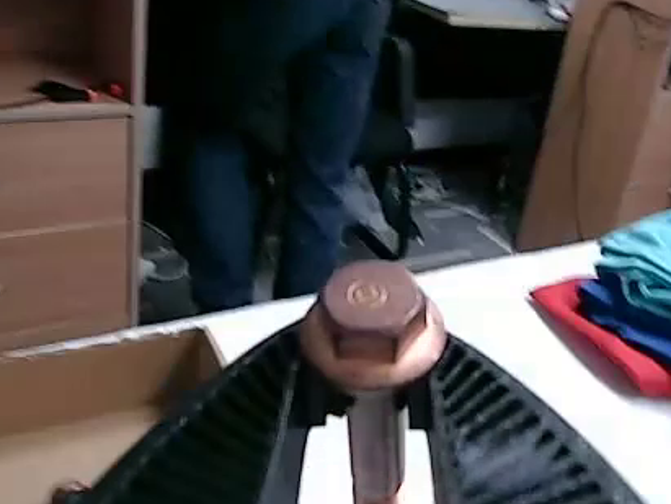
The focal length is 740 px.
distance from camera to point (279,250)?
152cm
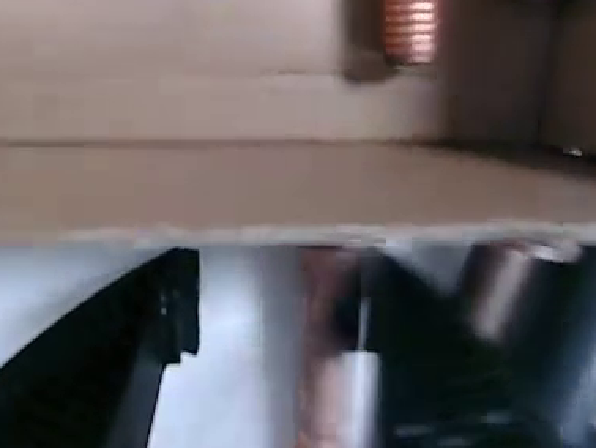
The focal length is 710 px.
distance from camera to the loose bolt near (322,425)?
13cm
